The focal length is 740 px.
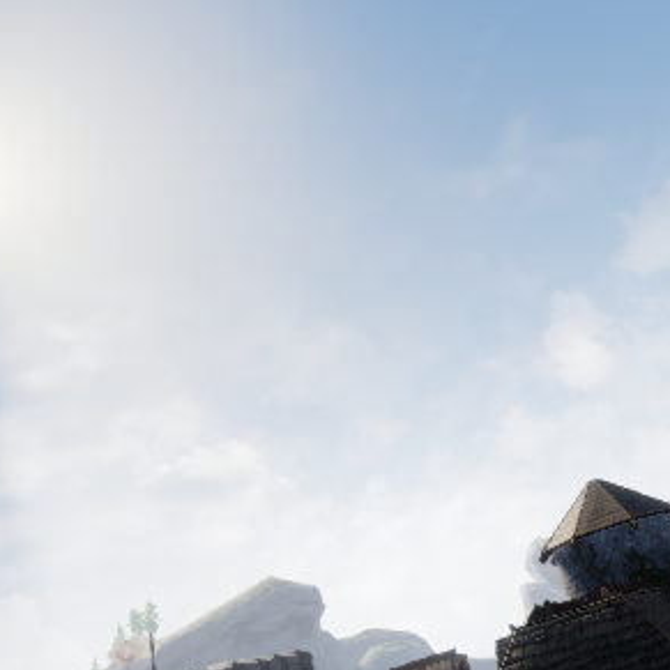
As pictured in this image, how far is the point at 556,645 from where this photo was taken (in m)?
18.2

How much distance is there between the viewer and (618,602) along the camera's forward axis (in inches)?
709

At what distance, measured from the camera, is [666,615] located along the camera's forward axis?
66.2ft

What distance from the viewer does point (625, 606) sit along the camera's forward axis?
58.5 feet

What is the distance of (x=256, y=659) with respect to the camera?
5545 centimetres

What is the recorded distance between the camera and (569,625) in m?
18.4

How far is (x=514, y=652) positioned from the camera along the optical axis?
61.6ft

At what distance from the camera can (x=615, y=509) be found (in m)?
28.8
